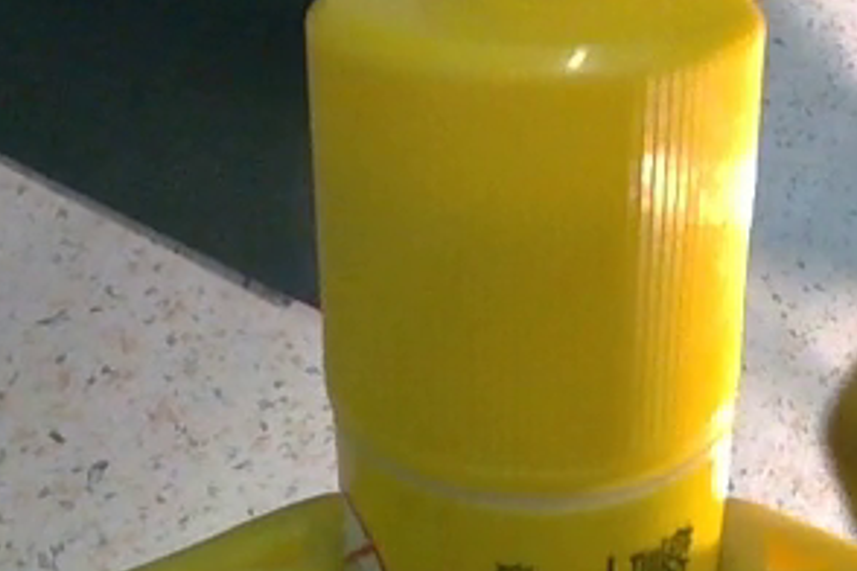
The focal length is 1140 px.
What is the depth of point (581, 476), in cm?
6.0
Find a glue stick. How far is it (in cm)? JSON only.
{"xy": [534, 112], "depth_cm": 5.3}
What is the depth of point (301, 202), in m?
0.295
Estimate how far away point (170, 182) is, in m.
0.278
